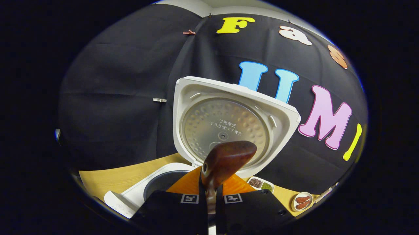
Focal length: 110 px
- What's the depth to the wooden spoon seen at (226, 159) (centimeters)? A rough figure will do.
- 7 centimeters.
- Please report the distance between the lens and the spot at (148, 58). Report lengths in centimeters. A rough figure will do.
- 54 centimeters.
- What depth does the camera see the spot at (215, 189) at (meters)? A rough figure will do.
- 0.08 meters.
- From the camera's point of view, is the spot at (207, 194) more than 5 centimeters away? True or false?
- True.
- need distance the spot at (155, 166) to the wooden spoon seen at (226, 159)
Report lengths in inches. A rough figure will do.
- 19 inches.
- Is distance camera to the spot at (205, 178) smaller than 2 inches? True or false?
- False.
